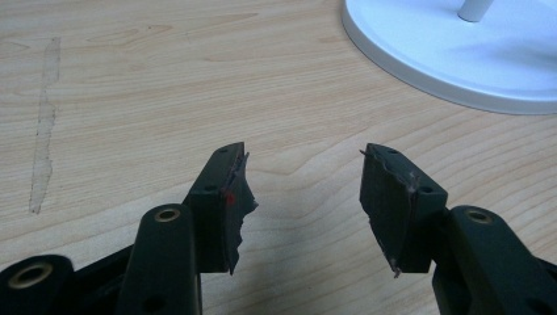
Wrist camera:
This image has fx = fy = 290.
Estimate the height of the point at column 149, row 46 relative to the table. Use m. 0.000 meters
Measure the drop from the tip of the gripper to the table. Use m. 0.033 meters
